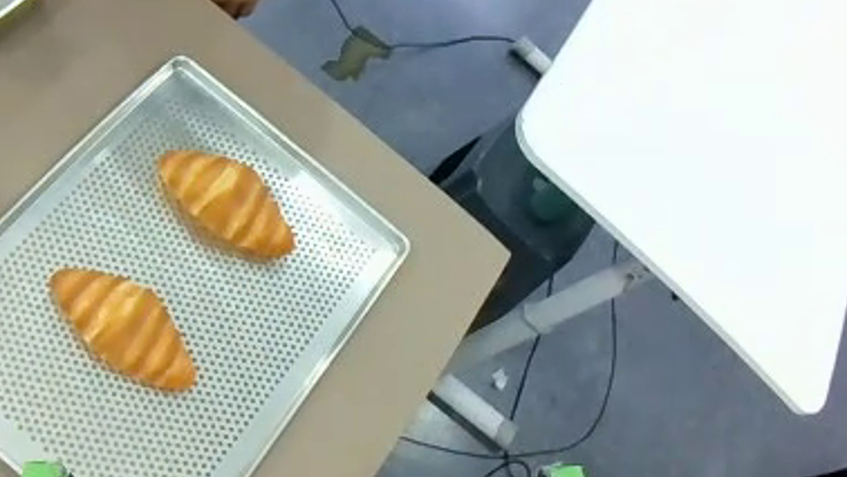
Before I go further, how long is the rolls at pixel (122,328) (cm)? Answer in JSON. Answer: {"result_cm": 14.1}
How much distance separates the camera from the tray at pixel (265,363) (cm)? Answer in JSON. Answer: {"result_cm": 72.6}
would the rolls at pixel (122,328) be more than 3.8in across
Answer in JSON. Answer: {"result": false}
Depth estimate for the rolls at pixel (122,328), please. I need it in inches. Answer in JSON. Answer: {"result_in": 25.5}
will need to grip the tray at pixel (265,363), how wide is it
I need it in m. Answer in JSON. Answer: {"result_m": 0.309}
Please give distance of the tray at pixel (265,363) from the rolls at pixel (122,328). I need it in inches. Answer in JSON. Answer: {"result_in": 5.6}
